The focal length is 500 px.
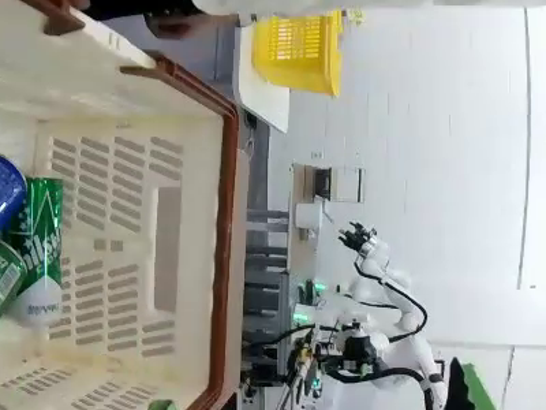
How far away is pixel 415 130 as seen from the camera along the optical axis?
163.04 inches

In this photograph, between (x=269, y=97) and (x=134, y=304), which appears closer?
(x=134, y=304)

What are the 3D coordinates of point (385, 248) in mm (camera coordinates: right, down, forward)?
(690, 258, 2969)

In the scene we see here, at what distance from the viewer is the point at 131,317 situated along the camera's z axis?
1.387ft

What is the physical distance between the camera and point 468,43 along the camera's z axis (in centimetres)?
395.8

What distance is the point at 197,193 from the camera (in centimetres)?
40.8

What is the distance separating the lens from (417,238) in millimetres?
4196

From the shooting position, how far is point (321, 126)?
14.337 ft

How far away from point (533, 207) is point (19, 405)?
4.321 m

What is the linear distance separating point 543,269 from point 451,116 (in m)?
1.582

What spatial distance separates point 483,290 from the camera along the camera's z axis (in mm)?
4063

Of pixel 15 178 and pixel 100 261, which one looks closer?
pixel 15 178

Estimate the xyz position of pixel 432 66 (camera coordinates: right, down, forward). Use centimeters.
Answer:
(137.0, -123.1, 406.3)

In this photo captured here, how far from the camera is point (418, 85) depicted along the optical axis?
13.473ft

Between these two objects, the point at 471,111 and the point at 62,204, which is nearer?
the point at 62,204

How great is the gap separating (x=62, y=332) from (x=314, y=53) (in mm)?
878

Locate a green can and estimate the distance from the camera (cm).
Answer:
(38, 252), 39.2 cm

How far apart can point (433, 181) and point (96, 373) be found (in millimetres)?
4042
